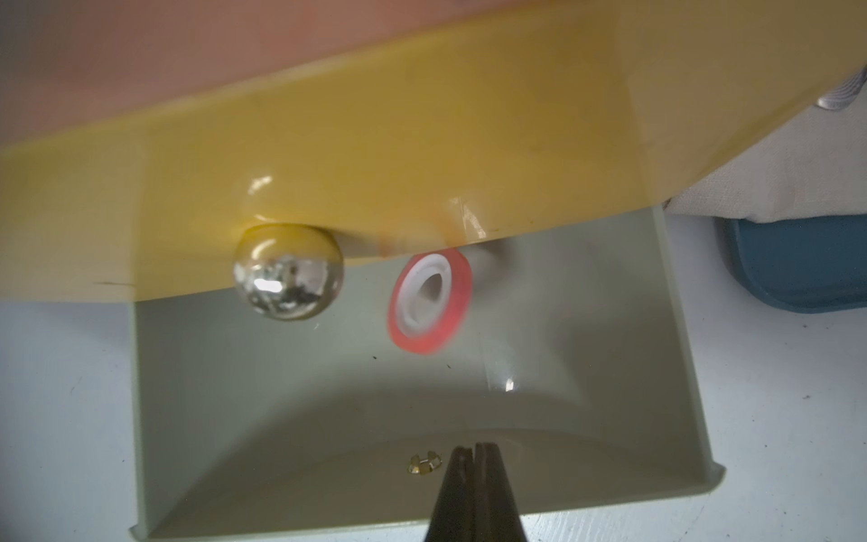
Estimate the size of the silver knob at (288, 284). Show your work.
Real size ~ 2.0 cm
Edges: (288, 224), (288, 320)
Apparent size = 320 - 224 = 96 px
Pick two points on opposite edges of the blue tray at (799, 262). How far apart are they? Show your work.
Real size ~ 5.3 cm
Edges: (792, 220), (794, 311)
Apparent size = sqrt((794 - 792)**2 + (311 - 220)**2) = 91 px
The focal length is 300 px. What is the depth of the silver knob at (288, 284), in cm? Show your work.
Depth = focal length * real size / apparent size = 300 * 2.0 / 96 = 6.2 cm
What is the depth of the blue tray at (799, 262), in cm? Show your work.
Depth = focal length * real size / apparent size = 300 * 5.3 / 91 = 17.5 cm
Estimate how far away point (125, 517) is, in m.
0.224
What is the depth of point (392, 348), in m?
0.183
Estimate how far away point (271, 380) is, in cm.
16.9
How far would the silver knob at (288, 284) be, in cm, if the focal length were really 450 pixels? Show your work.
Depth = focal length * real size / apparent size = 450 * 2.0 / 96 = 9.4 cm
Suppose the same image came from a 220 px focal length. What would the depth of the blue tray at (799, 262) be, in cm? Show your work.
Depth = focal length * real size / apparent size = 220 * 5.3 / 91 = 12.8 cm
